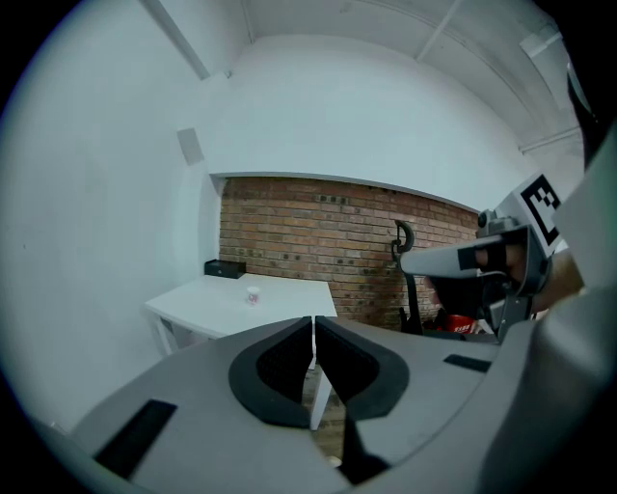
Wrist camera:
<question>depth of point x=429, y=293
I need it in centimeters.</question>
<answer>98.7 centimeters</answer>
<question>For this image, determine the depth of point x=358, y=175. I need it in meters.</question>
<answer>0.778 meters</answer>
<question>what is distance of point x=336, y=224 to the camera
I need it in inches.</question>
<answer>37.5 inches</answer>
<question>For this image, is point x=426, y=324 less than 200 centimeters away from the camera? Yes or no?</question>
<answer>Yes</answer>
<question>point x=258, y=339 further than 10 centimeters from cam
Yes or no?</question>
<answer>No</answer>
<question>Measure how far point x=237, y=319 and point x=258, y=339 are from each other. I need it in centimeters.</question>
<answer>50.1 centimeters</answer>
